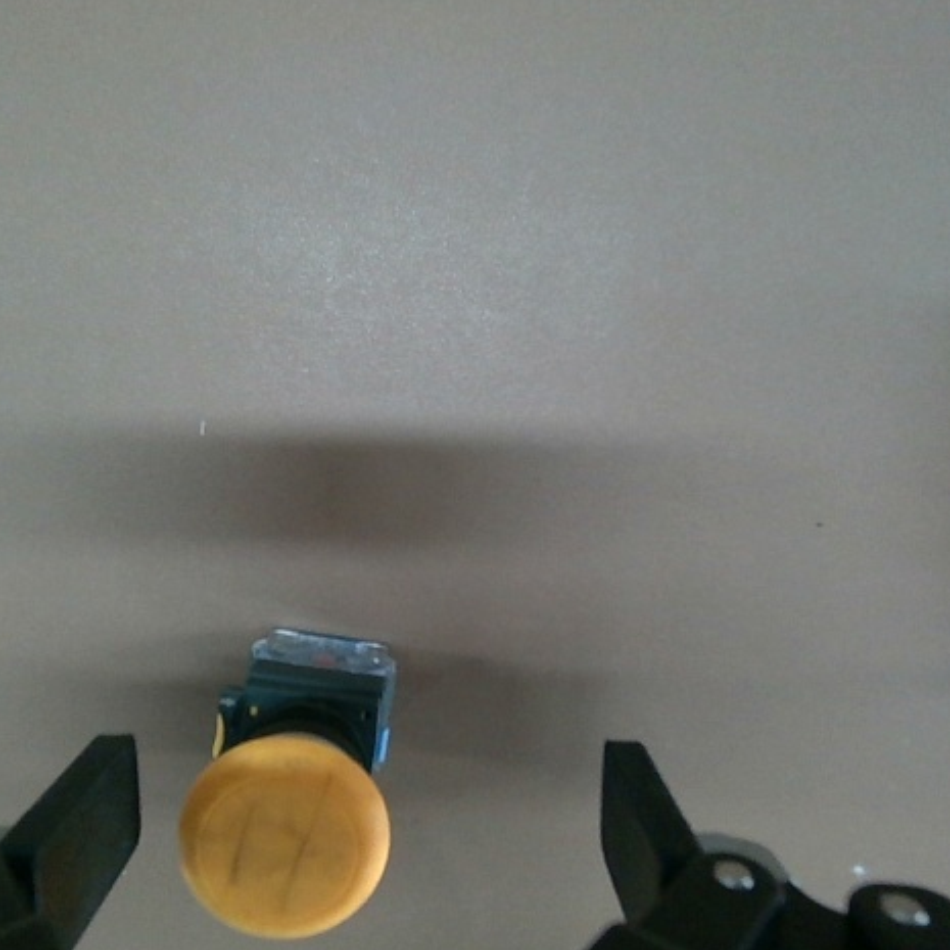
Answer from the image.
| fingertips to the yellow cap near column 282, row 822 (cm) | 2.7 |
